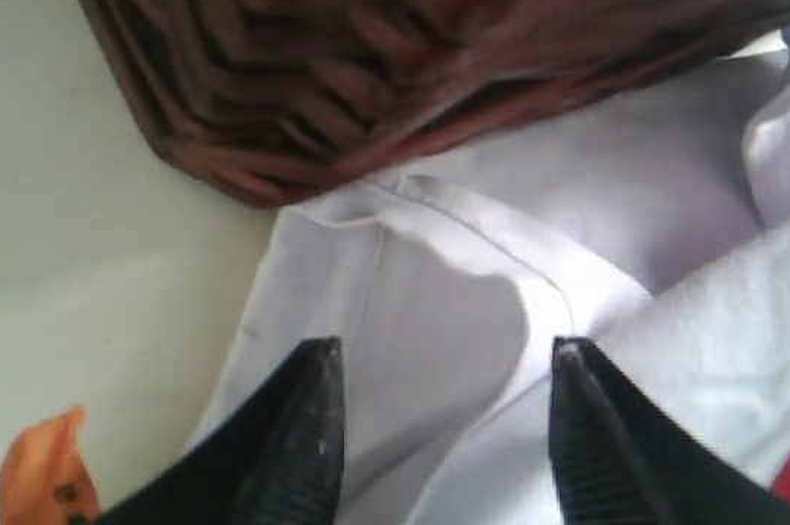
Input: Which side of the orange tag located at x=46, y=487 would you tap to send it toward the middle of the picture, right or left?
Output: left
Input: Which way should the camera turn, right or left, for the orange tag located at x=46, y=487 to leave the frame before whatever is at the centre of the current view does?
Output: right
